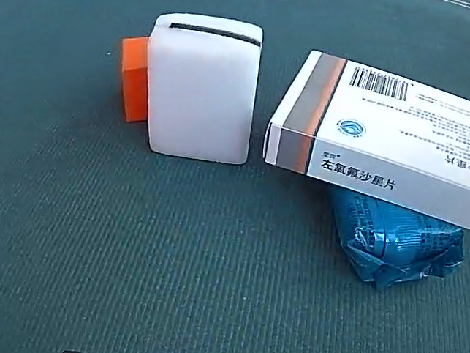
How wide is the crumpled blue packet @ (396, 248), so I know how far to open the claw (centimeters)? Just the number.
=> 3.2
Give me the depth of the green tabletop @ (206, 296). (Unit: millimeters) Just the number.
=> 160
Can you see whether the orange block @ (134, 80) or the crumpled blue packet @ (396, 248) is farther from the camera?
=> orange block
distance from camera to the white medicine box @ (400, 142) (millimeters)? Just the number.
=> 164
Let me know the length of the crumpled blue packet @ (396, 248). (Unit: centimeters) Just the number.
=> 5.0
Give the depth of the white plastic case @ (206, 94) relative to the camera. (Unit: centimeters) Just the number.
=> 17.4
